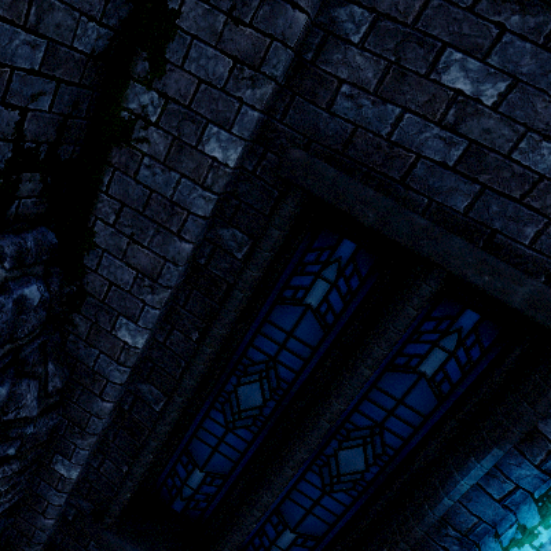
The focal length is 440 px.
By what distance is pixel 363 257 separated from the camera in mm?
3388

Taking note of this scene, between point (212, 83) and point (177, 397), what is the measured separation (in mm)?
2281

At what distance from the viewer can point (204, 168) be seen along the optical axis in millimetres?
2758

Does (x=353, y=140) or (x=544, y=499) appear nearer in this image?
(x=353, y=140)

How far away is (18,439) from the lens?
3.02m

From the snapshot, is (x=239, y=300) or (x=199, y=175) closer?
(x=199, y=175)

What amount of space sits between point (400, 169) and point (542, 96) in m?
0.79

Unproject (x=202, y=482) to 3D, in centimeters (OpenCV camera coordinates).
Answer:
(-72, 199, 412)

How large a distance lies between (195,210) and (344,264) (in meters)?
1.23

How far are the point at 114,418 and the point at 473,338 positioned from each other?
2950mm

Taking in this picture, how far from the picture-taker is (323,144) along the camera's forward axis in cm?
290

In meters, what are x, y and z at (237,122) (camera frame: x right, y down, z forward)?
(-0.25, -0.92, 2.66)

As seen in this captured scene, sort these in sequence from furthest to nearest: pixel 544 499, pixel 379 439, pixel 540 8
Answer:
pixel 379 439 > pixel 544 499 > pixel 540 8

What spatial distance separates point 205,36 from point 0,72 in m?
1.15

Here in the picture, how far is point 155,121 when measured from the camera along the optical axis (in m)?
2.73

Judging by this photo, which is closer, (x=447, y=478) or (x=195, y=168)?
(x=195, y=168)

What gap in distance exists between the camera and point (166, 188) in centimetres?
282

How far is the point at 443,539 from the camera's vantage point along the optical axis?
3432 millimetres

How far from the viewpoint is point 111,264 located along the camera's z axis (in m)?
3.01

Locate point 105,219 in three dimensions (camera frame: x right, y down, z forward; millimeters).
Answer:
(-1201, -392, 2941)

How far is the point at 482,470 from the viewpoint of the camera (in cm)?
312

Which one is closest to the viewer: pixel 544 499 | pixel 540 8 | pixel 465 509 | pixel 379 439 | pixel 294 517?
pixel 540 8

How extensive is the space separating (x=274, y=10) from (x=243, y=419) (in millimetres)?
3096
